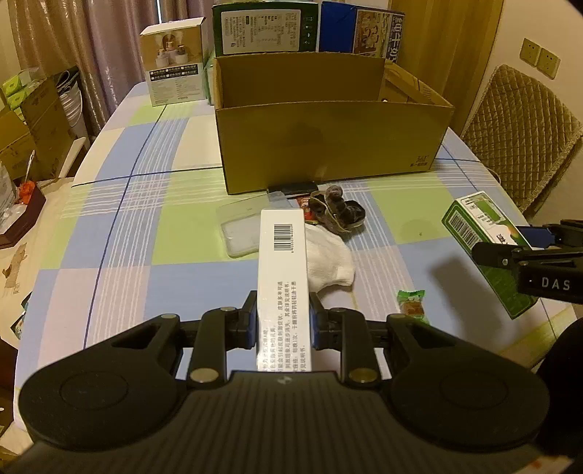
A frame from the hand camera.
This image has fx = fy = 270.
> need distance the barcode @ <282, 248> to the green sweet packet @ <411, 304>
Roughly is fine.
18 centimeters
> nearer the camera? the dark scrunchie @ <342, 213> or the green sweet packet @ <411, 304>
The green sweet packet
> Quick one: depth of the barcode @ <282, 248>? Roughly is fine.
14 centimeters
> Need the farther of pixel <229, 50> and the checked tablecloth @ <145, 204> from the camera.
Pixel <229, 50>
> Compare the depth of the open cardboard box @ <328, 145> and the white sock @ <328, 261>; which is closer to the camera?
The white sock
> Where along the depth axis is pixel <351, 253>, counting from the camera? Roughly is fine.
31 centimeters
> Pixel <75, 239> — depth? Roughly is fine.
30 centimeters
